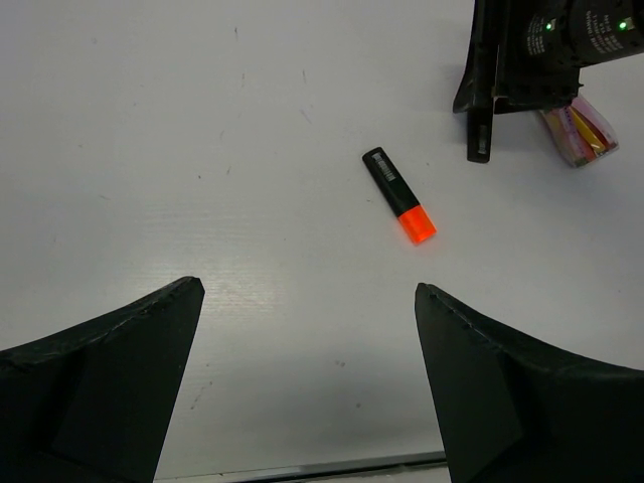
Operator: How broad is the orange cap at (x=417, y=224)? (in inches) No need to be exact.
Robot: around 1 inch
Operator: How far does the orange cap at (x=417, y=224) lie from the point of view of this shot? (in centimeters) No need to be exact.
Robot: around 38 centimeters
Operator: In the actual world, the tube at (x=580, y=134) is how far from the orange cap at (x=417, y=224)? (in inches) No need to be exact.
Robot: around 8 inches
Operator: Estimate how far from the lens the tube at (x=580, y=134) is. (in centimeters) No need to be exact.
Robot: around 41 centimeters
